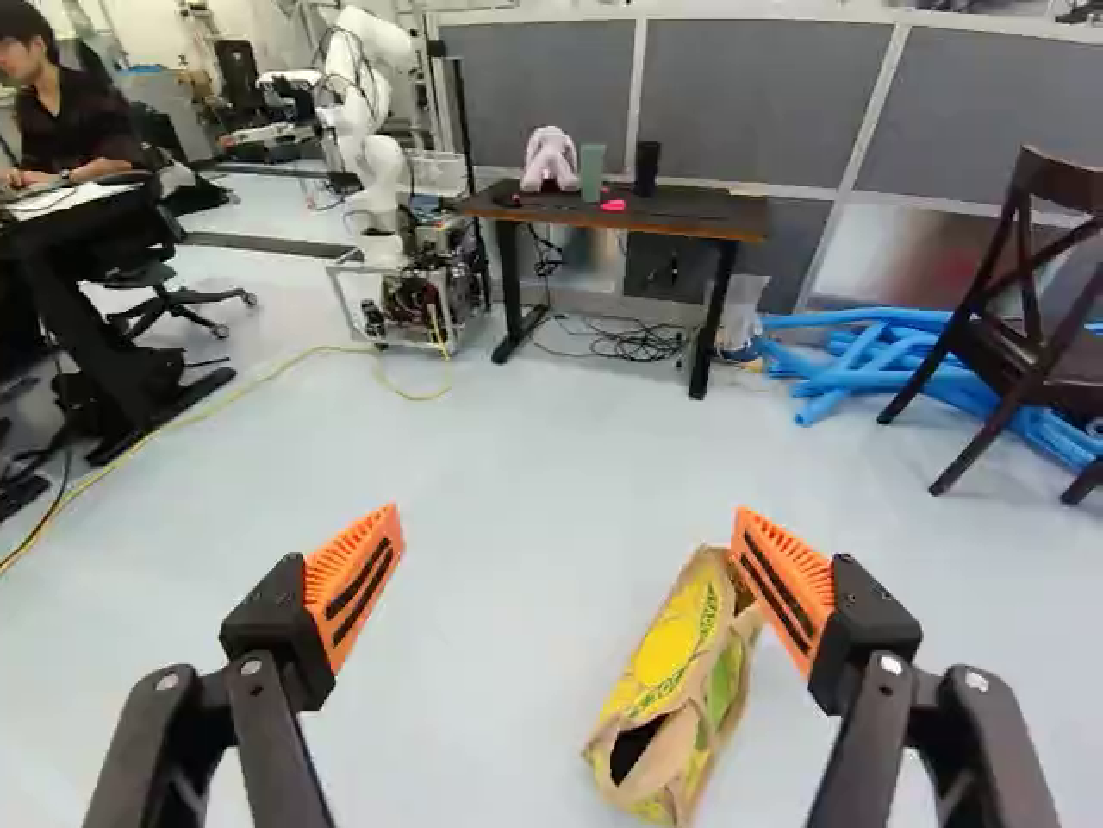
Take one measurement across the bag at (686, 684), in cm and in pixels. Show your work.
True size ≈ 23.1 cm
Opposite edges: (631, 658), (741, 711)
Size in pixels = √((741 - 631)² + (711 - 658)²) = 122 px
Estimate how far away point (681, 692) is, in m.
0.640
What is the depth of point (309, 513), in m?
1.220
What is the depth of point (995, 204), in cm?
150.8
